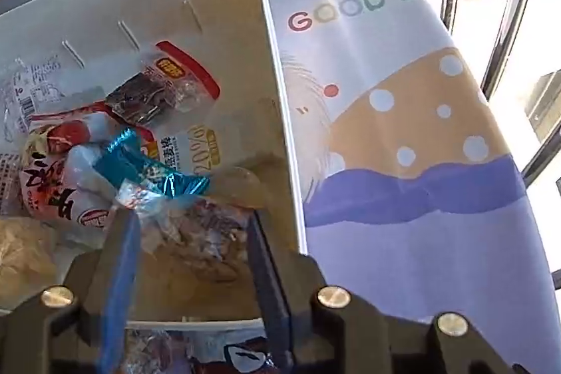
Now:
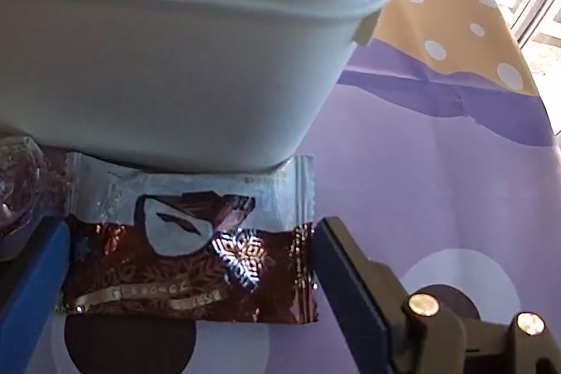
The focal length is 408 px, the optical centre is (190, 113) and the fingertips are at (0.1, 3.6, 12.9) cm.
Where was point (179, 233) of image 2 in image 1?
[249, 361]
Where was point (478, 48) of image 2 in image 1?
[445, 133]
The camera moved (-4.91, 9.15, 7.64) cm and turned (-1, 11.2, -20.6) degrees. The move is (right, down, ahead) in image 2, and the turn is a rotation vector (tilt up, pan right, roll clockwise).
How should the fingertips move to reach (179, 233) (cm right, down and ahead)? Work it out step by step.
In image 1: (249, 361)
Lens distortion: too large to triangulate
Depth ~ 11.1 cm
Right of the camera = (x - centre x) * depth / focal length = (179 - 190) * 11.1 / 408 = -0.3 cm
Down from the camera = (y - centre y) * depth / focal length = (233 - 113) * 11.1 / 408 = 3.3 cm
From the fingertips = (right, down, depth) - fingertips = (-0.3, 3.3, 11.1) - (0.1, 3.6, 12.9) = (-0.4, -0.3, -1.8) cm
If I closed now, would that point be between the fingertips? yes
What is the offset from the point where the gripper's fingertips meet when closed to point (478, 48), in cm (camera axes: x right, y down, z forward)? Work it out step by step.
In image 1: (445, 133)
Lens distortion: too large to triangulate
Depth ~ 17.5 cm
Right of the camera ~ 15.3 cm
Down from the camera ~ -3.4 cm
From the fingertips = (right, down, depth) - fingertips = (15.3, -3.4, 17.5) - (0.1, 3.6, 12.9) = (15.2, -7.0, 4.6) cm
If I closed now, would that point be between the fingertips? no
